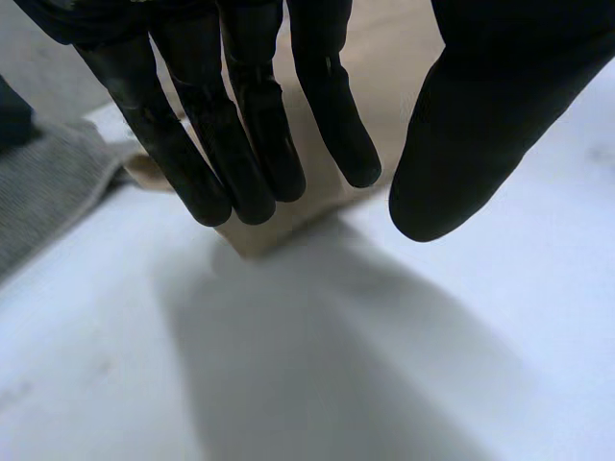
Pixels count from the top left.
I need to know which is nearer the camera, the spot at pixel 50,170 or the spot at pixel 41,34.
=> spot at pixel 50,170
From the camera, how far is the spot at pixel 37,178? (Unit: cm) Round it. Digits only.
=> 28
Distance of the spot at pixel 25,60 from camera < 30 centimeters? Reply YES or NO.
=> NO.
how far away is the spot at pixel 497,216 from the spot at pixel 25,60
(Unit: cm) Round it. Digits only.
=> 67
